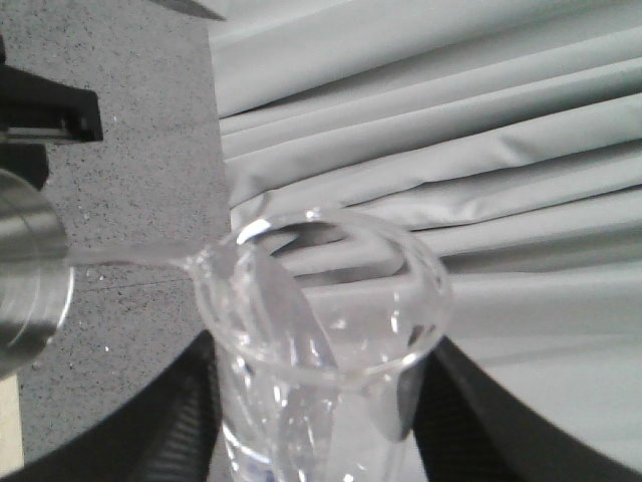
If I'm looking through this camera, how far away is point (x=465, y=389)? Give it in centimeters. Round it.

9 centimeters

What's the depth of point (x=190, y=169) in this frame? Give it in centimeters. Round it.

56 centimeters

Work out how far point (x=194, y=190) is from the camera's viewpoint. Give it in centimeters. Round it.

56 centimeters

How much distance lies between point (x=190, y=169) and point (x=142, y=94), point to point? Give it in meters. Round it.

0.10 meters

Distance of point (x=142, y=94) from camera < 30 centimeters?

No

